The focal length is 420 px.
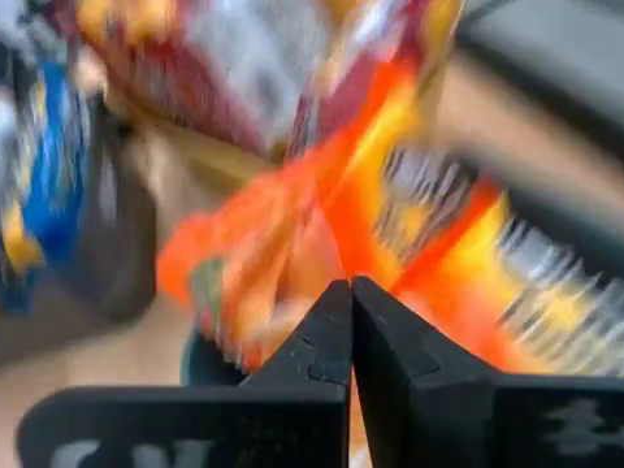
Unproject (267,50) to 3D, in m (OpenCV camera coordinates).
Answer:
(-0.027, -0.108, 0.249)

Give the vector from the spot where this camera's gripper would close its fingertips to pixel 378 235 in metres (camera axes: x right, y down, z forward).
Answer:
(0.017, -0.018, 0.054)

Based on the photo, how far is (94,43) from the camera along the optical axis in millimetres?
249

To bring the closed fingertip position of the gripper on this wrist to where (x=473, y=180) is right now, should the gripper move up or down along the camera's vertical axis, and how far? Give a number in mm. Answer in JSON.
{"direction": "up", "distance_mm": 40}

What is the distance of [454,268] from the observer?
15.5 cm

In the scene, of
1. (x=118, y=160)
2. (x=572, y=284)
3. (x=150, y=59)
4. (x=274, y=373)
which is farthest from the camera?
(x=118, y=160)

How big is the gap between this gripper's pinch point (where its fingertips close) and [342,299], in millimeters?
16

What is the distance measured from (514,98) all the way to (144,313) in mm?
288

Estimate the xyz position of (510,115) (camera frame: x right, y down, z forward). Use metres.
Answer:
(0.134, -0.080, 0.288)

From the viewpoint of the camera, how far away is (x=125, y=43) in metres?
0.239

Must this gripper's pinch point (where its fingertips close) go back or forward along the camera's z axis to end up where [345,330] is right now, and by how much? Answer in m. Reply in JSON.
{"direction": "back", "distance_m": 0.031}

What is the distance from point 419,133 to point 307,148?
4.4cm

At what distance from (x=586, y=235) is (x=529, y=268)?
0.081ft

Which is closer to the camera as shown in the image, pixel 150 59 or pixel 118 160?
pixel 150 59

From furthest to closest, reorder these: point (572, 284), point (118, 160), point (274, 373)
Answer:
point (118, 160)
point (572, 284)
point (274, 373)

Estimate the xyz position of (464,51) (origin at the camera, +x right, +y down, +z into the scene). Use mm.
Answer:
(117, -140, 325)

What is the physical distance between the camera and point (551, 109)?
279 mm

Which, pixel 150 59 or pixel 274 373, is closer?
pixel 274 373

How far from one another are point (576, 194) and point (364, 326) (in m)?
0.217

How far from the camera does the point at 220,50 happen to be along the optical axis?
9.09 inches

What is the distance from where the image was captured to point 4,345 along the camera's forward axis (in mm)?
250

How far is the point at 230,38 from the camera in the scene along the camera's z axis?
0.769ft

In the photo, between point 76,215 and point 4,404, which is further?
point 4,404

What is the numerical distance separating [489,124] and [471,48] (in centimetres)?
7.5

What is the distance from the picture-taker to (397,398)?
0.218 ft

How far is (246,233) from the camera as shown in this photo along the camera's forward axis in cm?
15.0

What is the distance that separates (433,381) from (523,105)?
0.925ft
